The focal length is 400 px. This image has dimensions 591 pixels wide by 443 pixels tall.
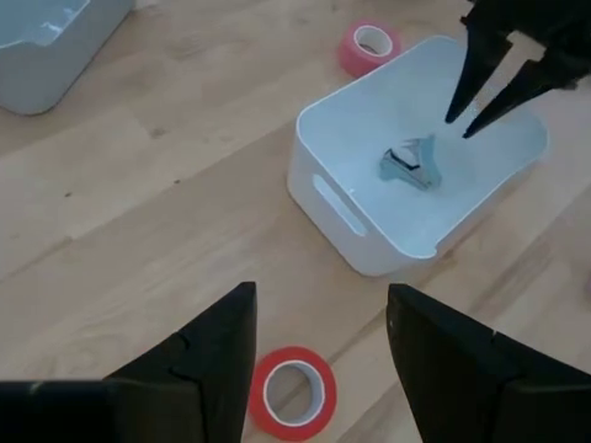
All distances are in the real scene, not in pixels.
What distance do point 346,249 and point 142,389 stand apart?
0.29m

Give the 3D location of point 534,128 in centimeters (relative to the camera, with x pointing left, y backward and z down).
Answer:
(-20.5, -34.7, -8.0)

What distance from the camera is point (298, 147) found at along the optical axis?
28.6cm

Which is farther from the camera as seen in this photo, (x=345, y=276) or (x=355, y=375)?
(x=345, y=276)

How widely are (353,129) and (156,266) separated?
0.22m

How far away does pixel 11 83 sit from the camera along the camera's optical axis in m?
0.29

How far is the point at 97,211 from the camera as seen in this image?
30.9 centimetres

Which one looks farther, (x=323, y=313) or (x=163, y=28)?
(x=163, y=28)

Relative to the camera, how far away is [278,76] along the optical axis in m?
0.40

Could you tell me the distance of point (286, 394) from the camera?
28.8 centimetres

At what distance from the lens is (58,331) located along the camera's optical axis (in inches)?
10.62

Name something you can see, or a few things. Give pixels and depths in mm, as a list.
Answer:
- pink tape roll (369,46): 436 mm

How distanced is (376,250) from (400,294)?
19.3 cm

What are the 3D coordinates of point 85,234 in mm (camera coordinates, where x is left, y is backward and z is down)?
(161, -299, 10)

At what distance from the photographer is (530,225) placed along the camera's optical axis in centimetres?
40.2

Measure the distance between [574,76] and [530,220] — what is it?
17.1cm

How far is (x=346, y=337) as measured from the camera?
1.035 ft

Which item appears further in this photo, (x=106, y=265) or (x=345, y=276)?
(x=345, y=276)
